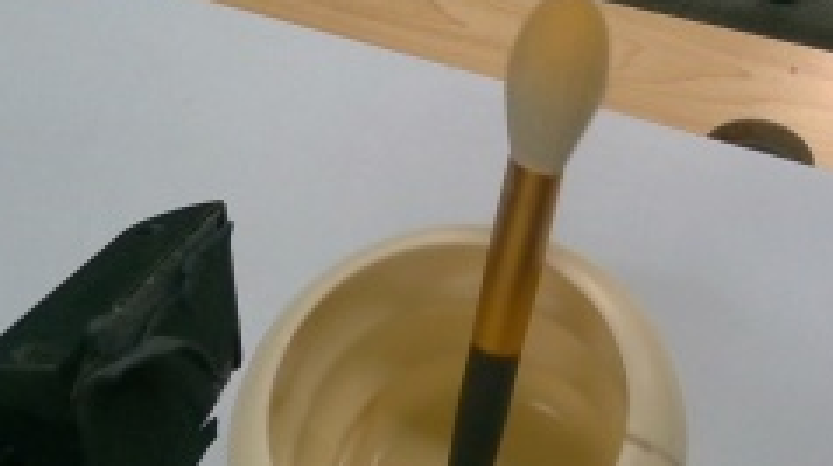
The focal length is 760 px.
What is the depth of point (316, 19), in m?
0.44
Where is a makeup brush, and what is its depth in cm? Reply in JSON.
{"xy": [561, 50], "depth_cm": 14.2}
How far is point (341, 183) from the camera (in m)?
0.34
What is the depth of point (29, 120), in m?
0.38
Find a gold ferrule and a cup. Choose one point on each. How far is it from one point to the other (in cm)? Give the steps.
Gold ferrule: pixel (530, 190), depth ~ 15.6 cm
Cup: pixel (348, 387), depth ~ 21.4 cm
Gap in the image plane ~ 7.1 cm
Depth gap = 21.4 - 15.6 = 5.8 cm
Distance = sqrt(gap in the image plane**2 + depth gap**2) = sqrt(7.1**2 + 5.8**2) = 9.2 cm
